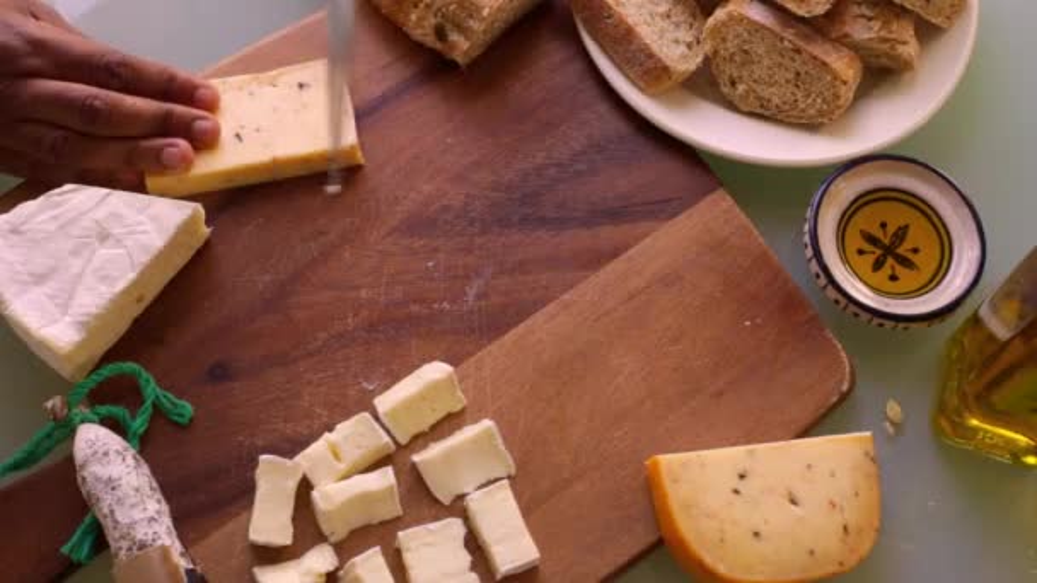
Prompt: Find the distance between the olive oil bottle and the camera. Measure in cm.
Response: 60.5

Prompt: Need to know the nearer one: the spot at <504, 421> or the spot at <978, 80>.
Response: spot at <504, 421>

Prompt: What's the straight distance from the spot at <504, 421> over to the olive oil bottle @ <996, 374> in cm?
Response: 21.1

Prompt: Tell me the distance from the viewpoint to the wedge of herbed cheese @ <266, 133>. Measure in cm.
Response: 64.6

